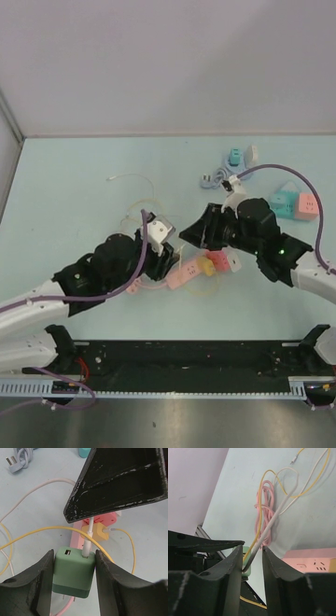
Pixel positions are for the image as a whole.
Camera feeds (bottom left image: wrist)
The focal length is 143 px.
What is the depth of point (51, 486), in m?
0.400
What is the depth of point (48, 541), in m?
0.341
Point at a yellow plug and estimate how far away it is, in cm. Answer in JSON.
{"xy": [96, 531], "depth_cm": 27.2}
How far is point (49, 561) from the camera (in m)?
0.115
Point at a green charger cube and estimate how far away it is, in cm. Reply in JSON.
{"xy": [73, 572], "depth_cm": 13.3}
